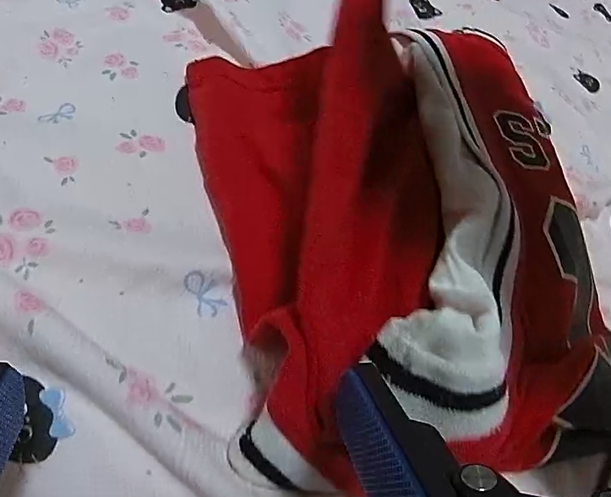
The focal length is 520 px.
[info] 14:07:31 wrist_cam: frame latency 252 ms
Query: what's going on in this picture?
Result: a gripper with dark blue pads is handling a piece of red, white and black clothing on a pale sheet printed with flowers and bows.
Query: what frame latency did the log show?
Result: 252 ms
Query: which is deeper the surface at x=36, y=299 or the surface at x=269, y=216
Format: JSON
Result: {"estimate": "surface at x=269, y=216"}
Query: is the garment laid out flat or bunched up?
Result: bunched up and partly folded over
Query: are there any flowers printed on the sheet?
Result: yes, pink ones
